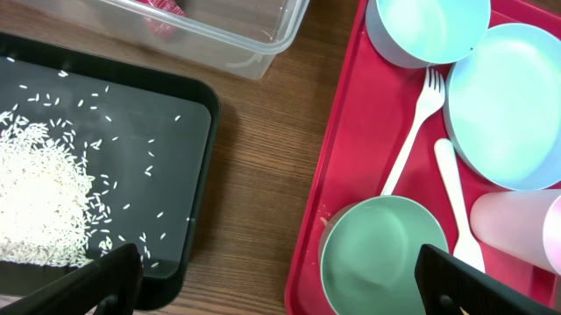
you need to point at the bowl at (425, 31) - up or down in your camera picture? Answer: up
Distance from the end of the fingers to the white spoon at (468, 253), please. (in centimeters) Answer: 29.4 cm
How far to the side of the end effector does the fork handle at (398, 167) lie in centimeters? Answer: right by 12.1 cm
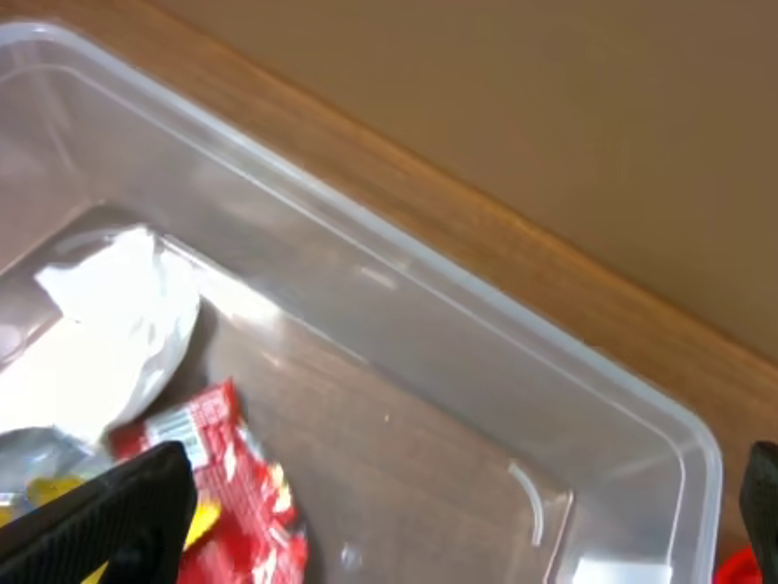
you need to point at the red wrapper at (252, 549) - up or down in your camera picture? Answer: down
How far to the side of the end effector does the red wrapper at (252, 549) lie in centimeters? Answer: left by 8.2 cm
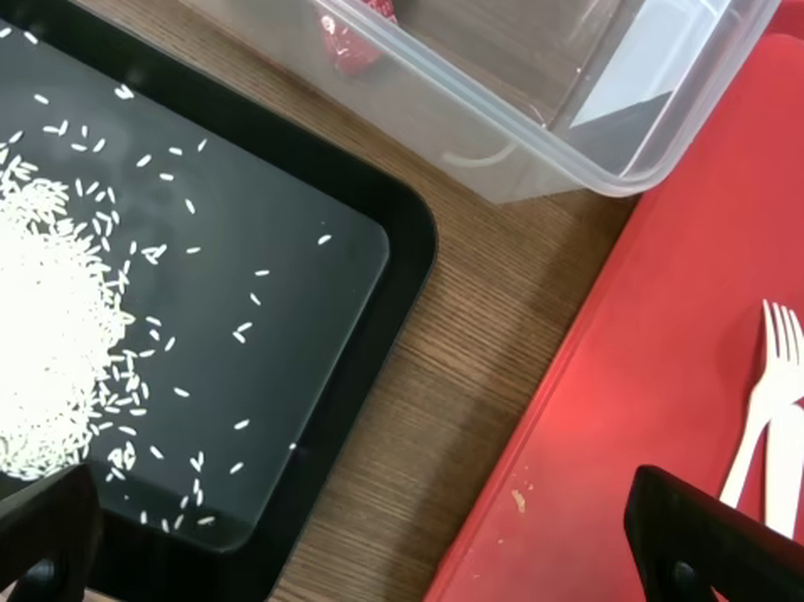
you need to point at the shallow black rectangular tray at (152, 565) - up or down in your camera picture? Answer: down
How far to the side of the end effector does the red tray at (772, 221) lie in centimeters? Answer: right by 21.6 cm
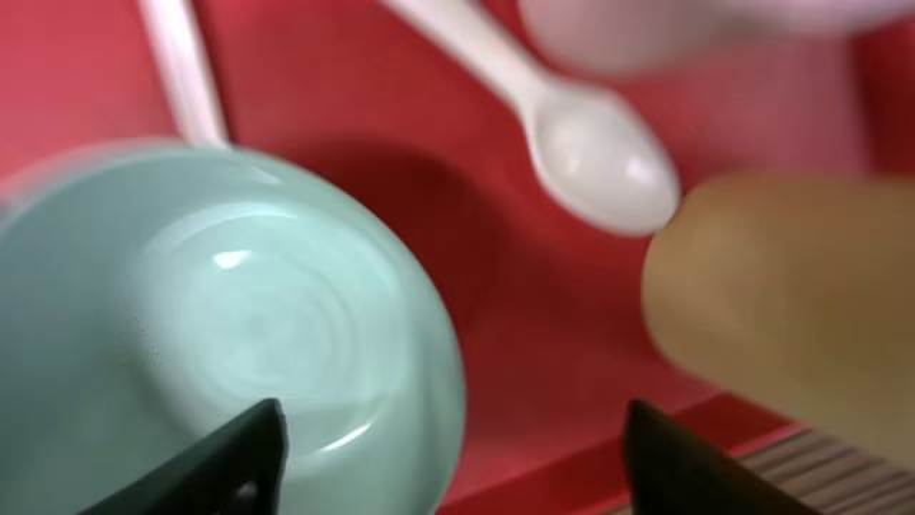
you need to point at the white spoon at (602, 165) - up or down in your camera picture? Answer: up
How far to the side of the end effector does the bowl at (210, 288) lie in centimeters? Answer: left by 7.5 cm
